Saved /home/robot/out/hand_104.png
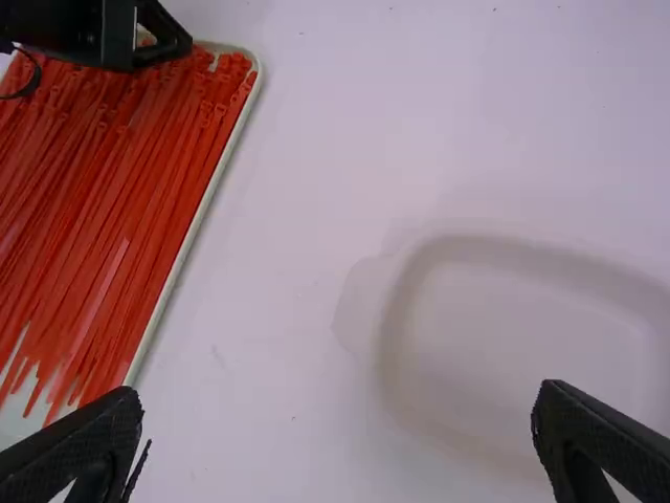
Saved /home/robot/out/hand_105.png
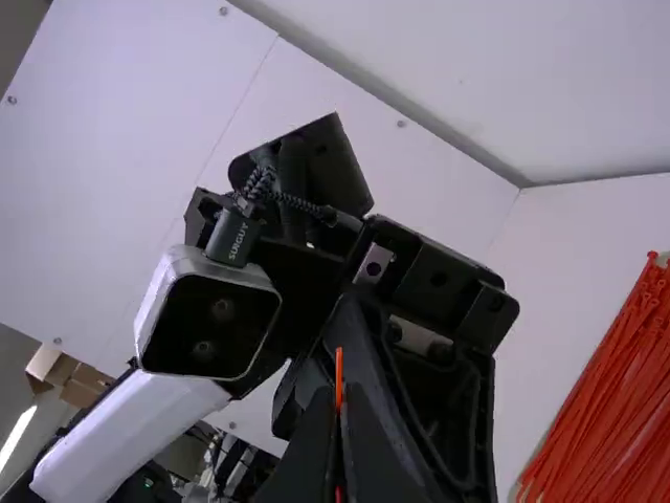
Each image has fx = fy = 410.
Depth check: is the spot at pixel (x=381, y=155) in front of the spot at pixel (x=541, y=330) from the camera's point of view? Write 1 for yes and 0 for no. 0
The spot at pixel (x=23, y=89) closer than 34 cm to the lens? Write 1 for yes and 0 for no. 0
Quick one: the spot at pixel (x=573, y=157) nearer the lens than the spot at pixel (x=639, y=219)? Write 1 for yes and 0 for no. 0
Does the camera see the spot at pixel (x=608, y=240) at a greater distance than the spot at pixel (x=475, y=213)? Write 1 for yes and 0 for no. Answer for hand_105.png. 0
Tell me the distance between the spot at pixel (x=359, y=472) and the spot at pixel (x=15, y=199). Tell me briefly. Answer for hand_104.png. Best guess: 36.7 cm.
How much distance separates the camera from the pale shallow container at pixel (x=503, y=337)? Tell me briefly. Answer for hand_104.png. That's 27.6 cm.
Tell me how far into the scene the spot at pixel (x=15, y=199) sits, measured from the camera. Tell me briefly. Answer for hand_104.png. Around 36.0 cm.
